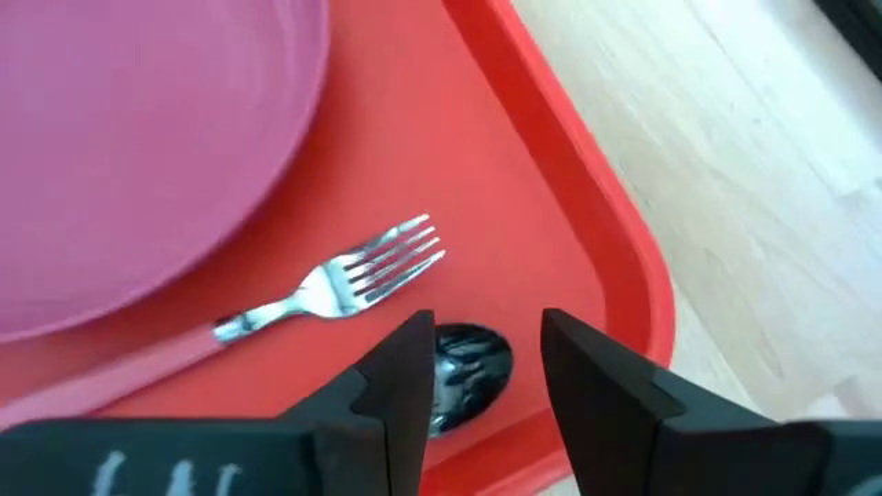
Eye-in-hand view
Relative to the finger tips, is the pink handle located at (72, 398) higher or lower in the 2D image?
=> lower
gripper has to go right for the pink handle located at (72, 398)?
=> no
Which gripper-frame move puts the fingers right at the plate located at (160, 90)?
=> 14.8 centimetres left / 5.3 centimetres up / 13.1 centimetres forward
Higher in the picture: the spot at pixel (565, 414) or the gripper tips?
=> the gripper tips
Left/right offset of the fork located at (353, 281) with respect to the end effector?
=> 4.9 centimetres left
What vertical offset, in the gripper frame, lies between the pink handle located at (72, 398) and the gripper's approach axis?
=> 6.5 centimetres down
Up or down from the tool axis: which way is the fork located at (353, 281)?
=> down
